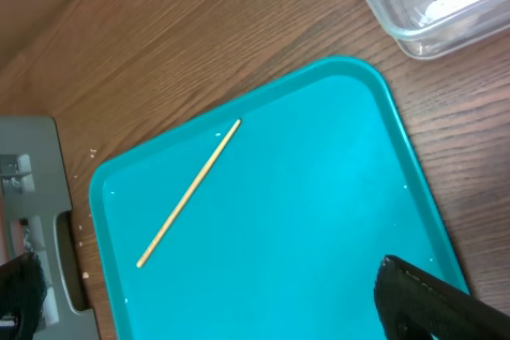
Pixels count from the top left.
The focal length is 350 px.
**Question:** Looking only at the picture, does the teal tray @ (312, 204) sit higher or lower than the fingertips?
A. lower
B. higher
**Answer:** B.

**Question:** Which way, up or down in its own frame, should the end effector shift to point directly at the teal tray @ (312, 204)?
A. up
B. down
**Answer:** B.

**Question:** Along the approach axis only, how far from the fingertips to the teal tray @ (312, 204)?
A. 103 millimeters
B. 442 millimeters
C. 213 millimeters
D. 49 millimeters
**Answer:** C.

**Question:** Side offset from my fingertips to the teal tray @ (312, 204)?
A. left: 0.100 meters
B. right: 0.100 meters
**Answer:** B.

